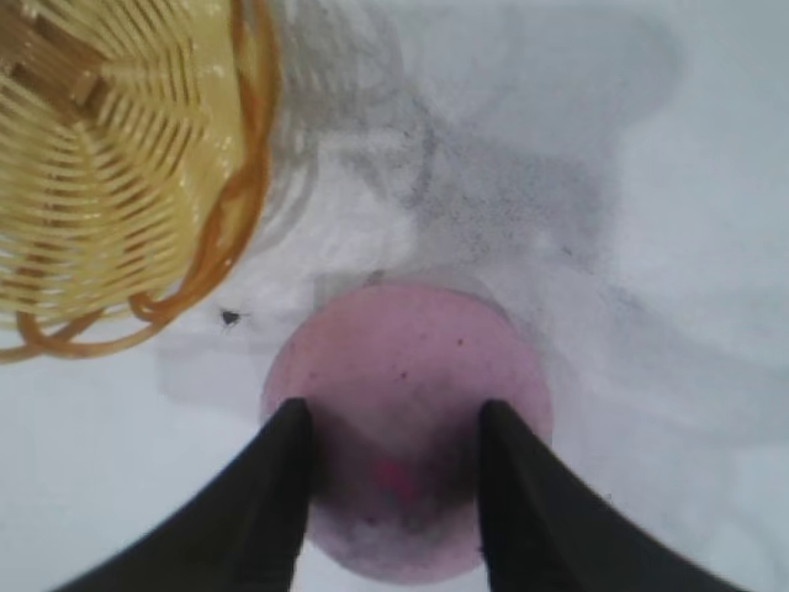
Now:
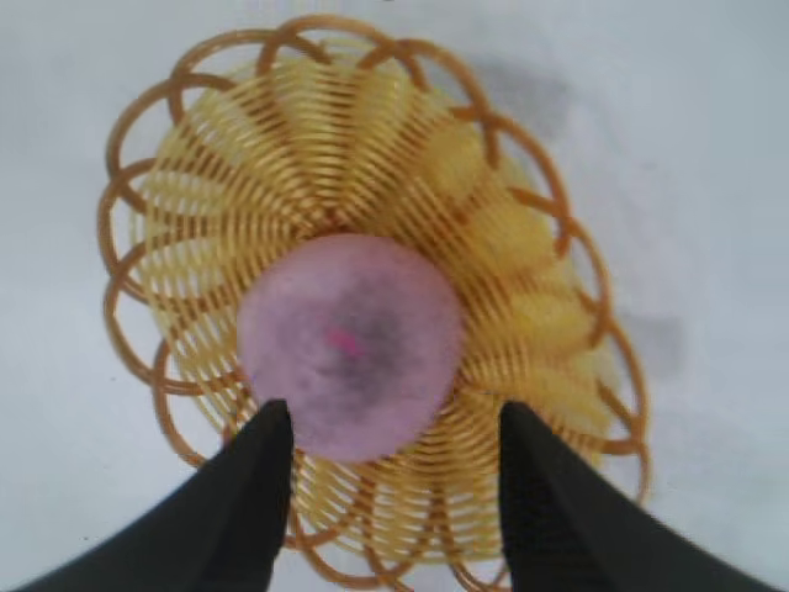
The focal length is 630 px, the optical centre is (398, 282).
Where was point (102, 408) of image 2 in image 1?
out of view
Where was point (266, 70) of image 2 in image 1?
out of view
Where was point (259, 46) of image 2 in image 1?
out of view
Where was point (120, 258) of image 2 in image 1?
out of view
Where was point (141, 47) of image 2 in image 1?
out of view
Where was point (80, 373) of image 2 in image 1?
out of view
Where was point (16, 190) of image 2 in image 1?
out of view
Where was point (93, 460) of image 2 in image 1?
out of view
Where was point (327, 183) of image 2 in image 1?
out of view
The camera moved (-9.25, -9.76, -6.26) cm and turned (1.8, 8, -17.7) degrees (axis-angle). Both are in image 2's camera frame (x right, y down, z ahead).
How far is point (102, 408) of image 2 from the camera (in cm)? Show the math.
In image 1: out of view, so can't triangulate
Depth: about 24.0 cm
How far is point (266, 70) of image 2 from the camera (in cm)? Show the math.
In image 1: out of view, so can't triangulate
Depth: about 18.4 cm
